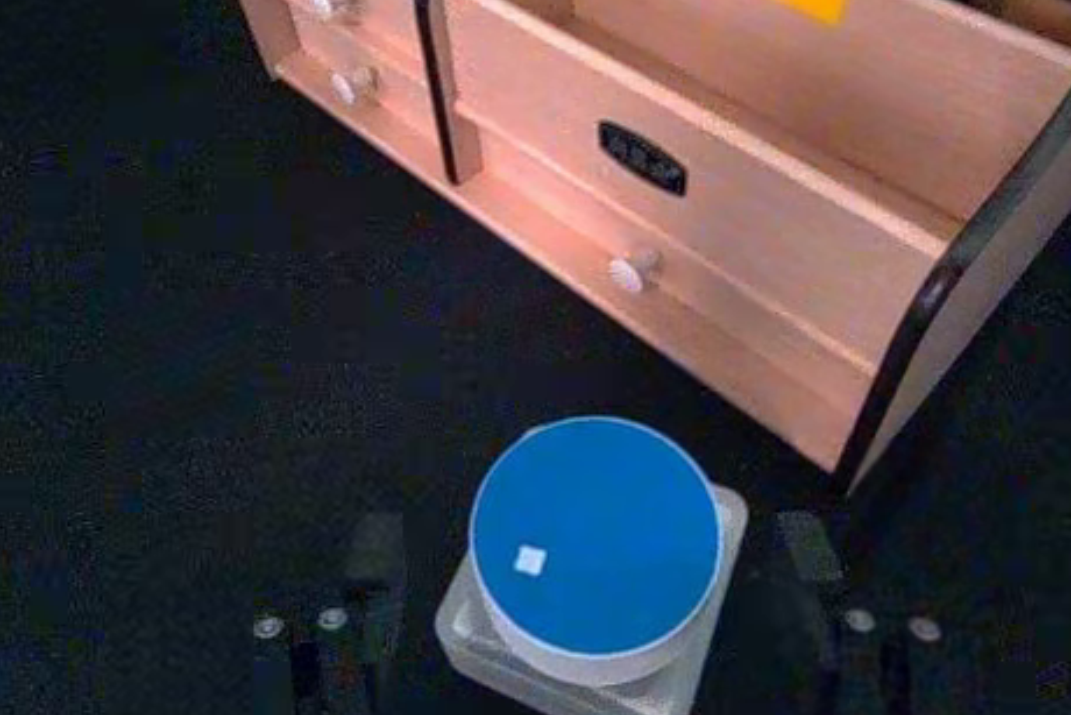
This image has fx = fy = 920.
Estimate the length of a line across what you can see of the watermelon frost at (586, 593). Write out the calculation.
Actual span: about 6.9 cm
Opposite edges: (547, 714), (641, 424)
Apparent span = sqrt((641 - 547)^2 + (714 - 424)^2) = 305 px
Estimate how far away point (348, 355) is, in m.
0.292
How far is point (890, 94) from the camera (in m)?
0.246
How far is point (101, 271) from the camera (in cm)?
31.9
